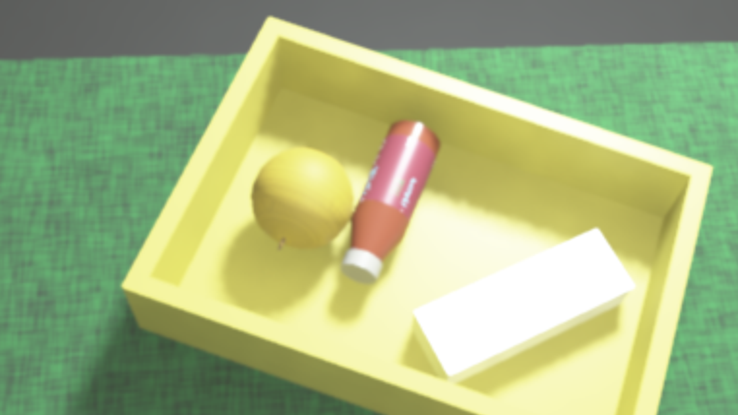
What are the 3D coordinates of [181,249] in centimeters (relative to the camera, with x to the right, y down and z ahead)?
(-14.1, 3.2, 73.6)

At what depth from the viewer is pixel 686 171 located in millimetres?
751

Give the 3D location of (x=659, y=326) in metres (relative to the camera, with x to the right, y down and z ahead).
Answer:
(0.212, 0.087, 0.685)

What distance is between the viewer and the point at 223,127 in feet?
2.463

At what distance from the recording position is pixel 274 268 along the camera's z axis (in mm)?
774

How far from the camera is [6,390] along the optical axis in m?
0.720

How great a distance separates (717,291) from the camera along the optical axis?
2.571 ft

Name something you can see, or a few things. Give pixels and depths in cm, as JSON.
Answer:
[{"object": "bottle", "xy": [390, 198], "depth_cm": 75.6}, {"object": "block", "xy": [520, 307], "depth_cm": 73.2}]

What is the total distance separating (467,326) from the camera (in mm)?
722

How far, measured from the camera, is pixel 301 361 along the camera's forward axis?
0.685m

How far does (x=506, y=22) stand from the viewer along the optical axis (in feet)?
6.309
